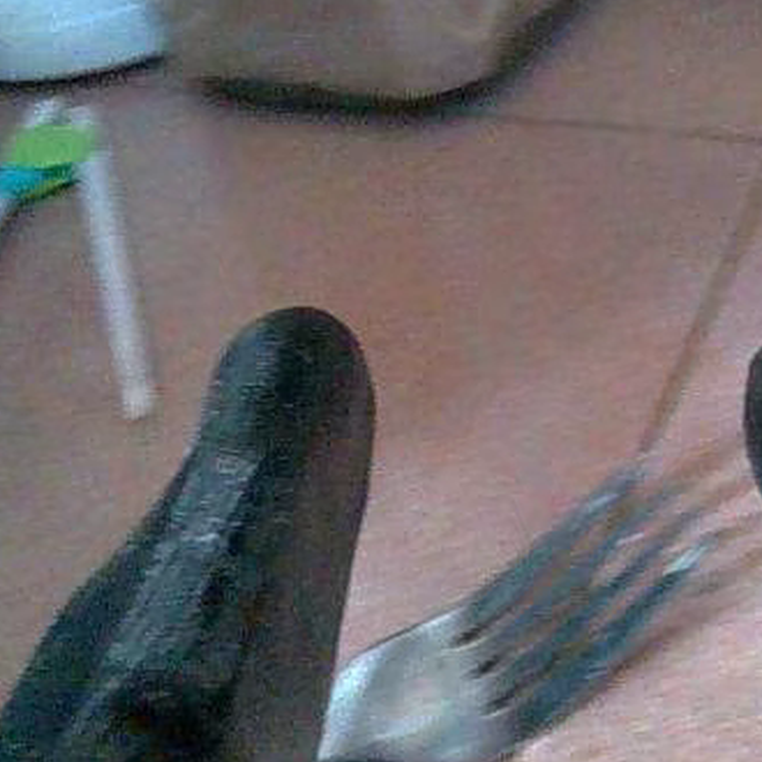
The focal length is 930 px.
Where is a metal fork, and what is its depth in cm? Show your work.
Pixel: (430, 705)
Opposite edges: (499, 572), (587, 697)
Size in pixels = √((587 − 499)² + (697 − 572)²) = 153 px
Physical size ≈ 2.4 cm
Depth = focal length × physical size ÷ size in pixels = 930 × 2.4 ÷ 153 = 14.6 cm
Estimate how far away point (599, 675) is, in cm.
13.4
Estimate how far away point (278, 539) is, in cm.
6.7
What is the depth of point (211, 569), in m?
0.063
